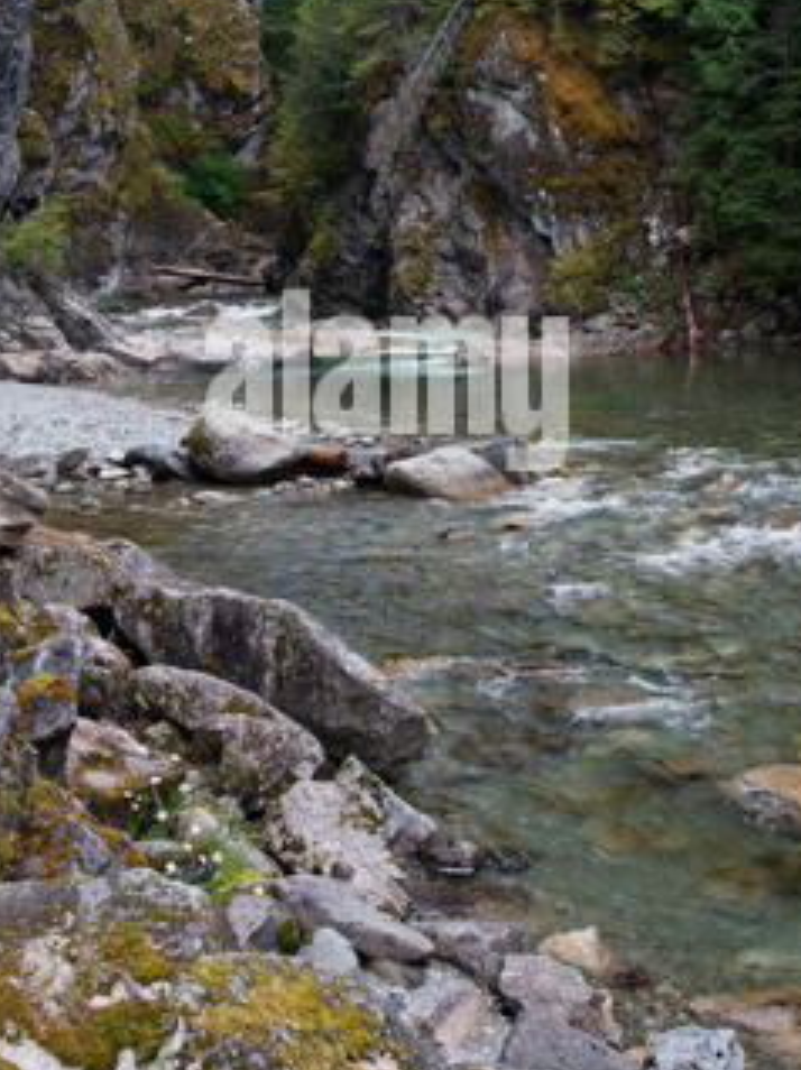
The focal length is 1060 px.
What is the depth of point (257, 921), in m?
3.324
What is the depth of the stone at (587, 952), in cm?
385.3
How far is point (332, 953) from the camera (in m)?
3.345
